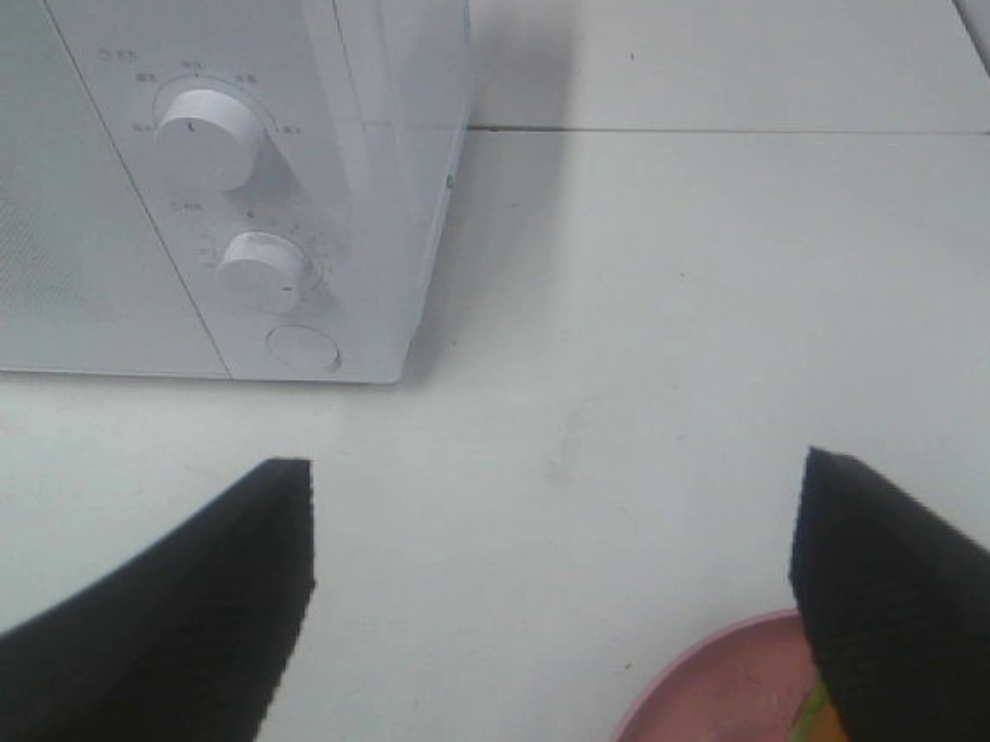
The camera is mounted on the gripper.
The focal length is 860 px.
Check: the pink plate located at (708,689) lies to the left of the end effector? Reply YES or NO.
NO

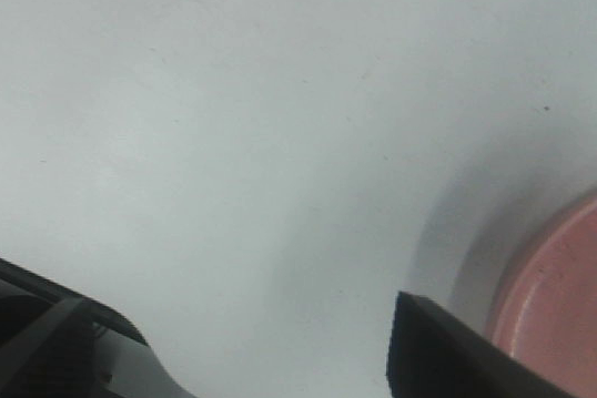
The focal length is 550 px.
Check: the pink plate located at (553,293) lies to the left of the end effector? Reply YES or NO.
NO

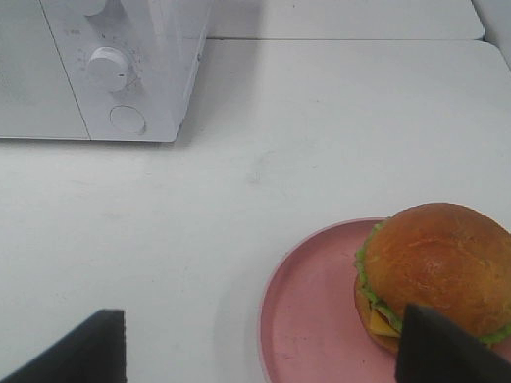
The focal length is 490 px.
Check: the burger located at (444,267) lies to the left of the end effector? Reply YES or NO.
NO

